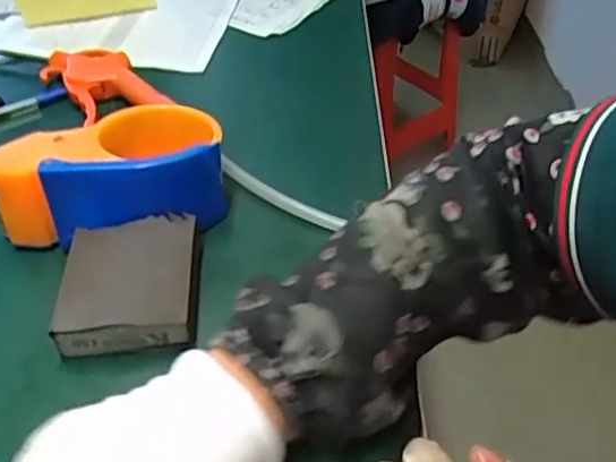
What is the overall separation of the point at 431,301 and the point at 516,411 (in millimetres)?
404

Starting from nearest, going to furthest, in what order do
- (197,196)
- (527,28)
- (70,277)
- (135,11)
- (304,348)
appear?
(304,348) → (70,277) → (197,196) → (135,11) → (527,28)

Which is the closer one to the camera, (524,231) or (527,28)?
(524,231)

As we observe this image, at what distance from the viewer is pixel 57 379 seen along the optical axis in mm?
337

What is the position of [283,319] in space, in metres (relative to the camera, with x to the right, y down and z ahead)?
(-0.010, 0.037, 0.271)

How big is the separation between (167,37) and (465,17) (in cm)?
122.6

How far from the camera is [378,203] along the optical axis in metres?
0.30

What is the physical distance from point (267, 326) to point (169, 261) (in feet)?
0.37

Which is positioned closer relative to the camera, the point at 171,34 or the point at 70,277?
the point at 70,277

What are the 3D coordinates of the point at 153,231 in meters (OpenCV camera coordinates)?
(-0.091, 0.000, 0.382)

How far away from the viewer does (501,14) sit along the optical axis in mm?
2285

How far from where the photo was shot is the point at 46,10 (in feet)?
2.02

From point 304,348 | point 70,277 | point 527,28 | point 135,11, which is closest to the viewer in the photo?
point 304,348

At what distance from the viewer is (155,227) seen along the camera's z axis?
0.38 meters

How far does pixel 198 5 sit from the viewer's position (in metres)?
0.65

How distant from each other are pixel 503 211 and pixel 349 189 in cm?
44.4

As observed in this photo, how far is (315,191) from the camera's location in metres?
0.72

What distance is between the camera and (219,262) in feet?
1.41

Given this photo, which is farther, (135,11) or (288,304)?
(135,11)

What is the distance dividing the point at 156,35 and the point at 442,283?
487 millimetres

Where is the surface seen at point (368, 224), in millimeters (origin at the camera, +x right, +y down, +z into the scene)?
(28, -3, 295)

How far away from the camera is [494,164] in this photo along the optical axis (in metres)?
0.29

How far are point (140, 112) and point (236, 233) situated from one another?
100mm
